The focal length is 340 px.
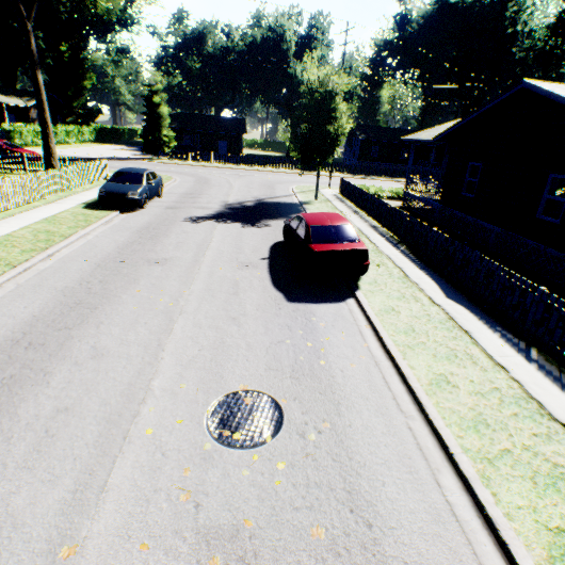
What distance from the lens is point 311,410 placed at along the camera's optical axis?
5465mm

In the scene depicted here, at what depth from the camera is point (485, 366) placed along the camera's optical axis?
6.55 m

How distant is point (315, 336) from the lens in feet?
24.3

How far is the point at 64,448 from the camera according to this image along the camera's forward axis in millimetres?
4718

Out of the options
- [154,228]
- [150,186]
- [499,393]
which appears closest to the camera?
[499,393]

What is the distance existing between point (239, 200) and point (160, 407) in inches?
651

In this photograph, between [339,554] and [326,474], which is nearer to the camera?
[339,554]

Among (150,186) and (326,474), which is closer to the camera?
(326,474)

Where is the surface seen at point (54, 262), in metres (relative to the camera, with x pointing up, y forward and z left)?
(0.61, 10.20, 6.44)

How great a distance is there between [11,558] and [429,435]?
500 cm

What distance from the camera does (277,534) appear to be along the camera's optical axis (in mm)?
3851

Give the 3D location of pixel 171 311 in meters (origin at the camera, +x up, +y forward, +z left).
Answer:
(-0.63, 8.00, 2.49)

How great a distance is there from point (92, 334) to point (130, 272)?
3150 mm

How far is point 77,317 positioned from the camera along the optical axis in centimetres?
759

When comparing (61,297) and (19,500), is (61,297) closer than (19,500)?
No

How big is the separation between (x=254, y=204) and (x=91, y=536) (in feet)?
57.8

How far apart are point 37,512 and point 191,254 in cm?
824

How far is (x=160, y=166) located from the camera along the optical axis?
32880 millimetres

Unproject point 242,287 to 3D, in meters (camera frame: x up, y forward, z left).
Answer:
(-0.09, 9.41, 1.06)

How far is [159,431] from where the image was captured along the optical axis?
501 cm

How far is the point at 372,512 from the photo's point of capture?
4.09 m

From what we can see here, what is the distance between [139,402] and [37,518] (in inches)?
67.3

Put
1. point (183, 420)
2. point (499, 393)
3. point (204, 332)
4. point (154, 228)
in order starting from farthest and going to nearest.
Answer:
point (154, 228) → point (204, 332) → point (499, 393) → point (183, 420)
